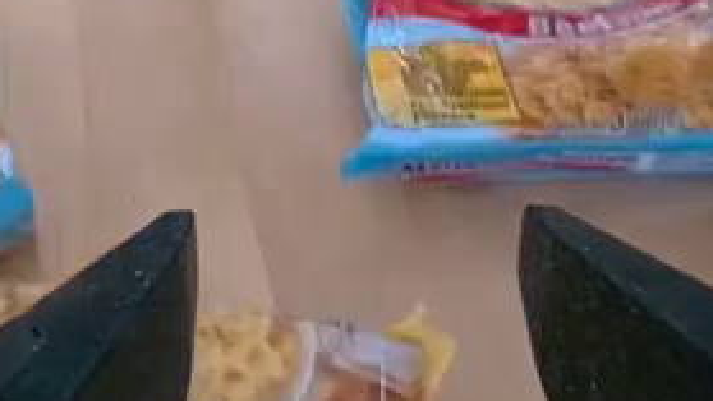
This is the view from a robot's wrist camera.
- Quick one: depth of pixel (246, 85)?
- 28.8 centimetres
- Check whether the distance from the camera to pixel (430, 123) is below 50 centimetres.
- Yes
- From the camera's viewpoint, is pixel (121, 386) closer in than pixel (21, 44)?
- Yes
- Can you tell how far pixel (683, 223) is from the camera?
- 25.5 centimetres
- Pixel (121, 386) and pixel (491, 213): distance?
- 19.3 centimetres
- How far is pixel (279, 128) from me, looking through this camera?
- 27.6 centimetres
